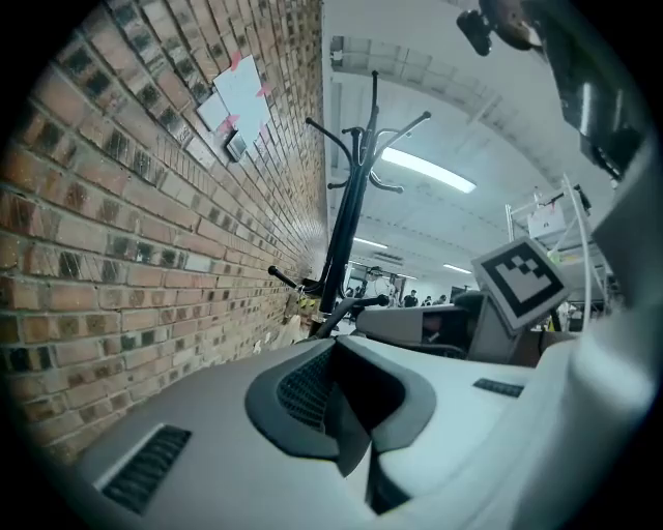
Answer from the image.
Please compute the straight-line distance between the rack at (347,224) and pixel (235,323). (in mm)
807
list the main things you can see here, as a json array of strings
["brick wall", "coat rack", "papers taped to the wall", "black and white square marker", "ceiling lights", "white and black gripper", "people in the background"]
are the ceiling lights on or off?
switched on
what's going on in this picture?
it's a fisheye view of an indoor workspace with a brick wall on the left, a dark coat stand in the middle, a black and white marker on the right and a few people far in the back.
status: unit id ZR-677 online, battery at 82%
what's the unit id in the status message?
the unit id is ZR-677.
